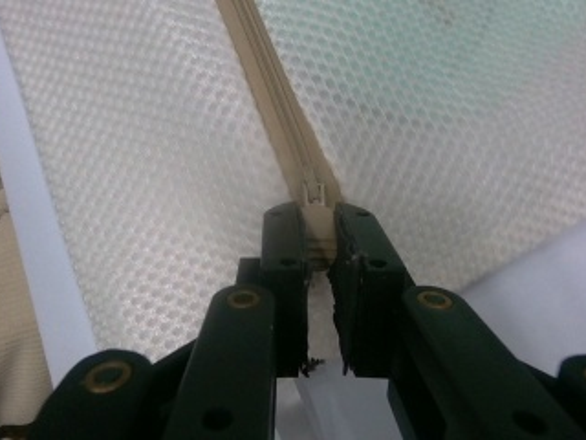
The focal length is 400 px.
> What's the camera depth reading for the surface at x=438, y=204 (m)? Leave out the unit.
0.138
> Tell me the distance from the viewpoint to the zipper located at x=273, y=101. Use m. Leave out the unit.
0.139
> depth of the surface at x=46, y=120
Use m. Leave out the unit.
0.143
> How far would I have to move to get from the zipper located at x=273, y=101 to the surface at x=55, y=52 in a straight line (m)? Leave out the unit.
0.087
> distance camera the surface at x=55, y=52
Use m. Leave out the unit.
0.147
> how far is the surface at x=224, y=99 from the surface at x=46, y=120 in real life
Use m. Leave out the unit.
0.067
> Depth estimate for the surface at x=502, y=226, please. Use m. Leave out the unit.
0.137
